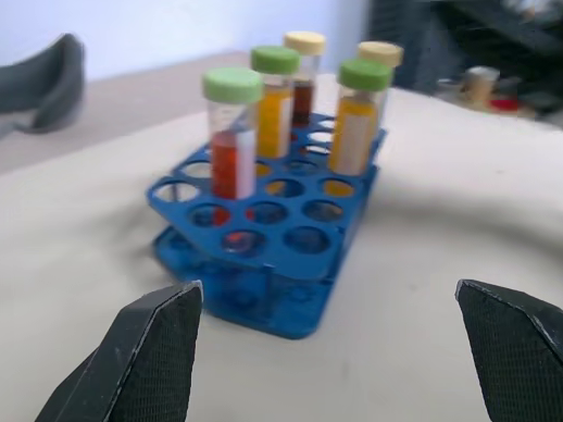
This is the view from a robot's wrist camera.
In this image, is the green cap @ (x=224, y=85) narrower than 0.5 inches?
Answer: No
Say the depth of the green cap @ (x=224, y=85). Roughly is fine. Don't use digits.
Answer: Nine inches
